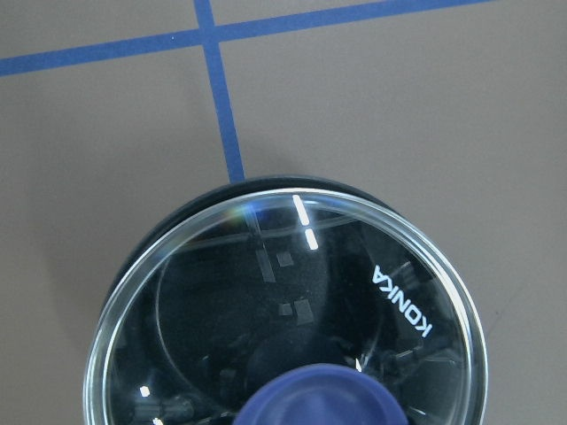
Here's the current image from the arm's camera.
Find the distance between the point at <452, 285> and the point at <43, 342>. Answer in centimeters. It's about 24.8 cm.
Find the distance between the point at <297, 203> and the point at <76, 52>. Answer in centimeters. It's about 16.7 cm.
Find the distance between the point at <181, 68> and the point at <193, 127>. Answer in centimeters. It's about 3.7 cm.
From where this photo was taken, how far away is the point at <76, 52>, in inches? It's roughly 9.9 in from the lens.
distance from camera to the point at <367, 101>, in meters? I'd say 0.274 m.
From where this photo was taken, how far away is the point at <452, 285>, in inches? 8.3 in or so.
